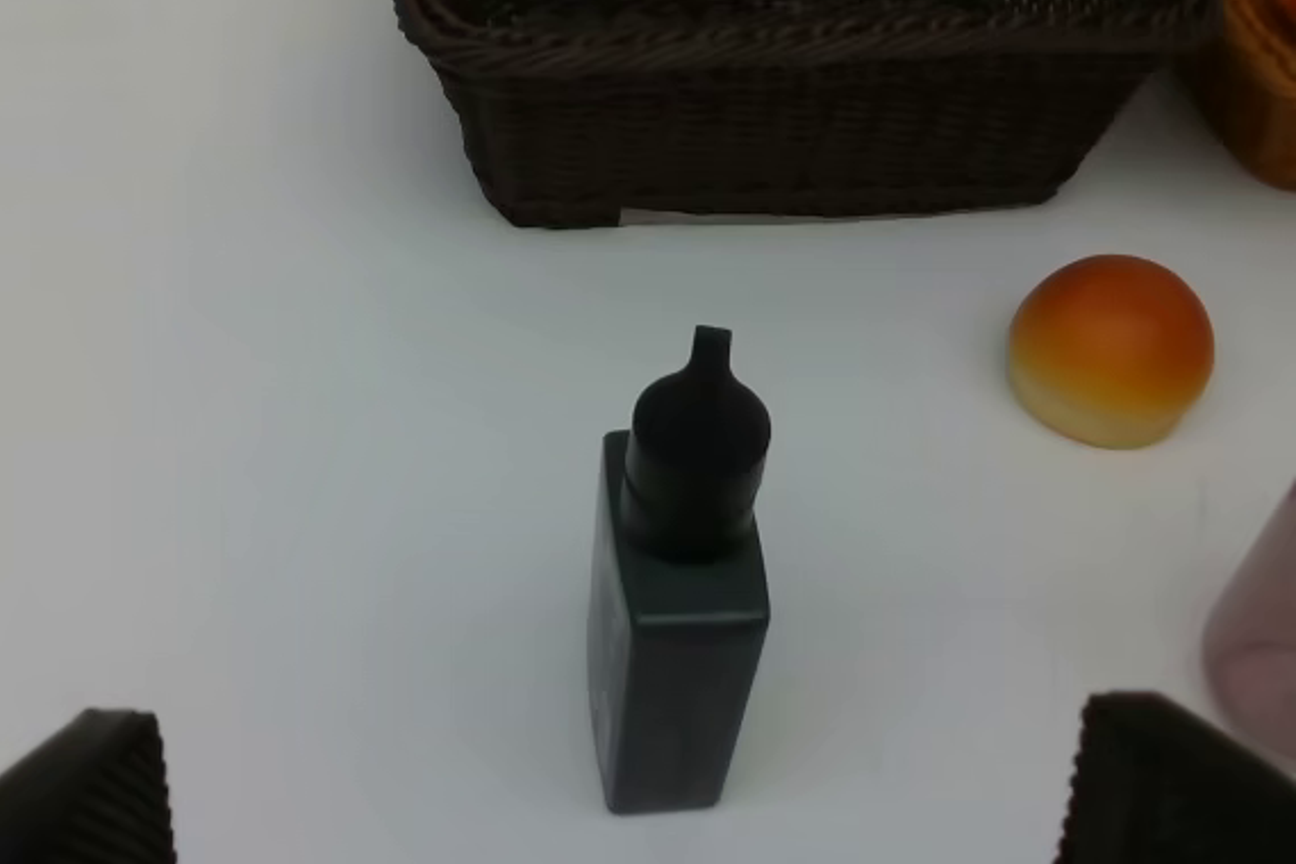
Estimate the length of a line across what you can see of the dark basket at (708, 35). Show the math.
True size ~ 26.6 cm
Edge pixels: (412, 40), (1197, 40)
Size in the image = 1197 - 412 = 785 px
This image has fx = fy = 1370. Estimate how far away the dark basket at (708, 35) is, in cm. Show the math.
Depth = focal length * true size / size in the image = 1370 * 26.6 / 785 = 46.4 cm
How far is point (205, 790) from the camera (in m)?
0.384
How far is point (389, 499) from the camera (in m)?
0.450
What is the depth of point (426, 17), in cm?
46.1
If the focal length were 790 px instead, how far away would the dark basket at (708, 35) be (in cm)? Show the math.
Depth = focal length * true size / size in the image = 790 * 26.6 / 785 = 26.8 cm
